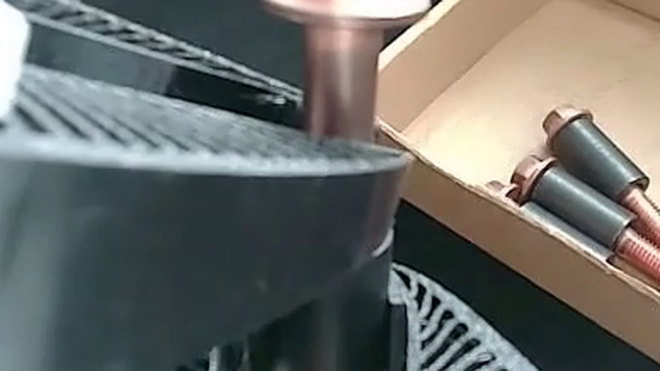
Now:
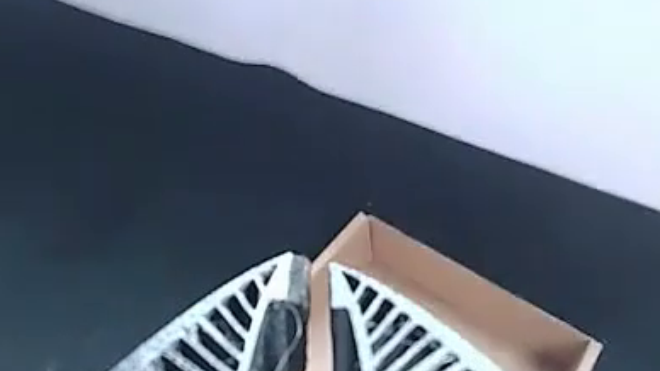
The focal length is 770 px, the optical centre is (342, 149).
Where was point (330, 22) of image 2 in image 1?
out of view
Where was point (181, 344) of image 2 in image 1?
on the gripper
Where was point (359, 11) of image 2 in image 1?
out of view
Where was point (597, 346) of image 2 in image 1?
out of view
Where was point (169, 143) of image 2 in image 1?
out of view
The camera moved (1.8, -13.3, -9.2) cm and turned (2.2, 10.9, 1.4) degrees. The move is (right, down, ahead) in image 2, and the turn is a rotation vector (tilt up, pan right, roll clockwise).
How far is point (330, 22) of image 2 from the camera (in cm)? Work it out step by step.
Same point in image 1: out of view, so can't triangulate
Estimated depth ≈ 53.3 cm
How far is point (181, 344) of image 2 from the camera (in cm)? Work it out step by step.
Same point in image 1: it moves with the camera, so can't triangulate
Estimated depth ≈ 10.6 cm
